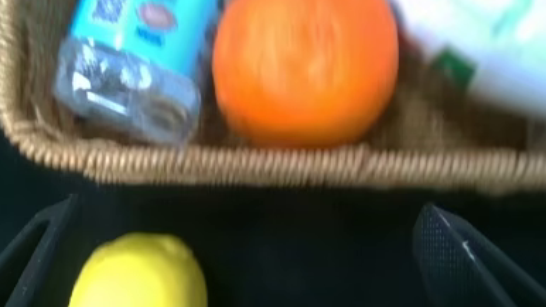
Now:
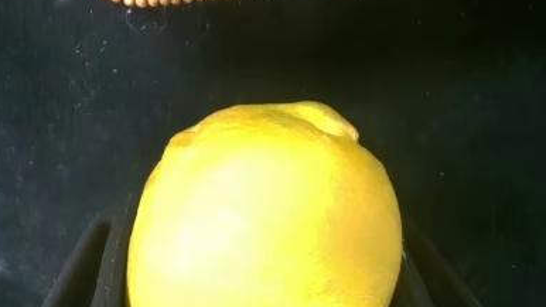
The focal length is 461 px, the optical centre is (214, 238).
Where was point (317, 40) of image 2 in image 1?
[190, 209]
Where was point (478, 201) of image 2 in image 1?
[275, 301]
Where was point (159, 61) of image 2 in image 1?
[109, 210]
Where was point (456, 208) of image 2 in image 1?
[263, 304]
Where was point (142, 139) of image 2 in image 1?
[95, 248]
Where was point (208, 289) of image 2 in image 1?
out of view
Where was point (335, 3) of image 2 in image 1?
[200, 193]
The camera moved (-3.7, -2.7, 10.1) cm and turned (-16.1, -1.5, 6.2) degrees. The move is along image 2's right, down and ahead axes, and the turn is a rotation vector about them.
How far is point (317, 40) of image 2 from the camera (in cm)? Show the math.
Same point in image 1: (190, 209)
Lens distortion: small
With the camera's turn undone = (190, 209) rotated by (16.1, 1.5, -6.2) degrees = (191, 76)
Disparity in x = 191 - 317 = -126 px
Pixels from centre = 191 - 214 = -23 px
Depth = (focal length · move right - pixels from centre · move ahead) / disparity = (461 · (-3.7) - (-23) · 10.1) / (-126) = (-1705.7 - (-232.3)) / (-126) = -1473.4 / (-126) = 11.7 cm
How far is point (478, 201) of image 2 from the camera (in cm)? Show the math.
Same point in image 1: (275, 301)
Lens distortion: small
With the camera's turn undone = (275, 301) rotated by (16.1, 1.5, -6.2) degrees = (287, 163)
Disparity in x = 287 - 478 = -191 px
Pixels from centre = 287 - 214 = 73 px
Depth = (focal length · move right - pixels from centre · move ahead) / disparity = (461 · (-3.7) - 73 · 10.1) / (-191) = (-1705.7 - 737.3) / (-191) = -2443 / (-191) = 12.8 cm
